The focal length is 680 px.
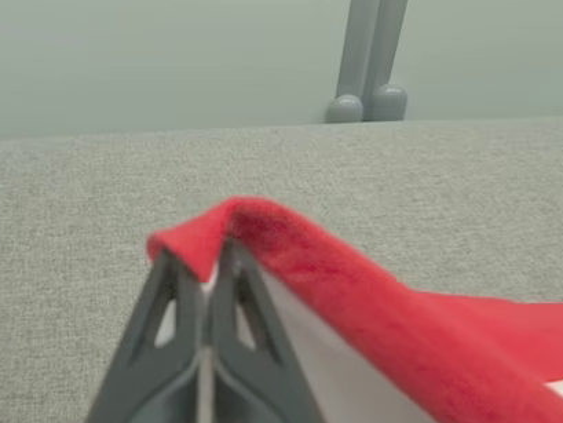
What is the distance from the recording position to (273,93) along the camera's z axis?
68.6 cm

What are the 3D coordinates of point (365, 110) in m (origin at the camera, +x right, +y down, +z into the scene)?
(0.084, -0.105, 0.733)

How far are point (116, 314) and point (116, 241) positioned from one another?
1.76 inches

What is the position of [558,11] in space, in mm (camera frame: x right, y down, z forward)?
(275, -202, 733)

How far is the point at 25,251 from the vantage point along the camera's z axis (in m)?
0.268

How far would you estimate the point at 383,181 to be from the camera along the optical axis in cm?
34.9

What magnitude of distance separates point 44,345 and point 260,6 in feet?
1.547

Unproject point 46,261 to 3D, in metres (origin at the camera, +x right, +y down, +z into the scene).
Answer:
(-0.097, 0.020, 0.265)

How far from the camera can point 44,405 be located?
0.679 ft

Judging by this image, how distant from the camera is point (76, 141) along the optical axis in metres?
0.362

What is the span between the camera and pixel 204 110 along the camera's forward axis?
2.210 feet

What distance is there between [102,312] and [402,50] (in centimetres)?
54.6

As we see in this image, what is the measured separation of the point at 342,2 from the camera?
65.3cm

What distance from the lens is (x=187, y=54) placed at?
0.635 metres

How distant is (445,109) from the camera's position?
77.0 cm

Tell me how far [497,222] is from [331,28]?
0.389 m
